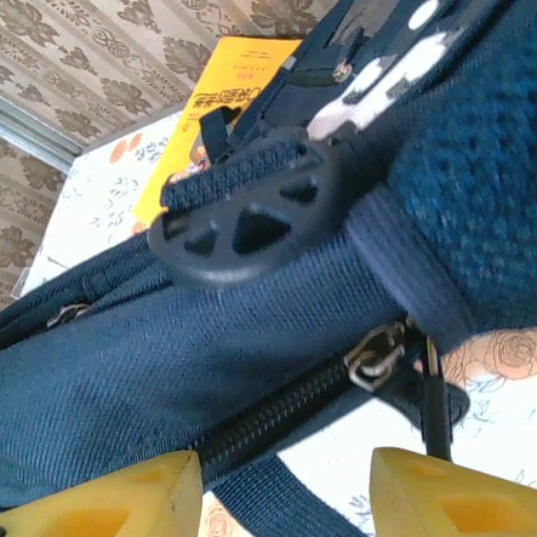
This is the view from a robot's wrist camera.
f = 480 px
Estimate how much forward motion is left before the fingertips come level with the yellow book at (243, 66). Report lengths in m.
approx. 0.431 m
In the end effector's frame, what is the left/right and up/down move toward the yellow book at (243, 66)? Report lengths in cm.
3.3 cm left, then 7.6 cm up
